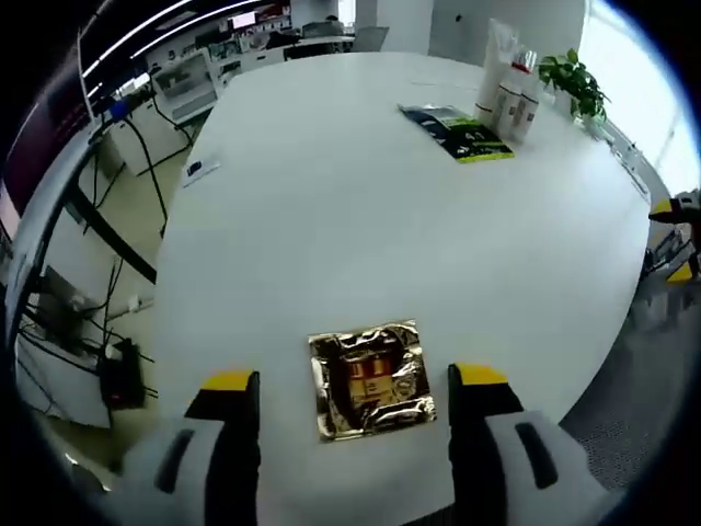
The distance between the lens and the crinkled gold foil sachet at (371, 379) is 118 mm.
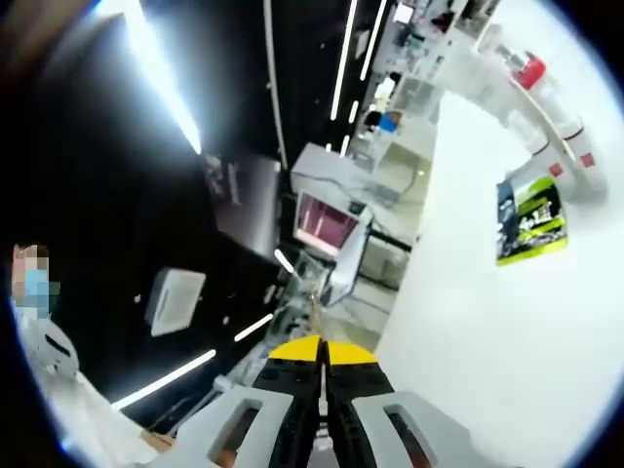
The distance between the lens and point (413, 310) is 386 mm.
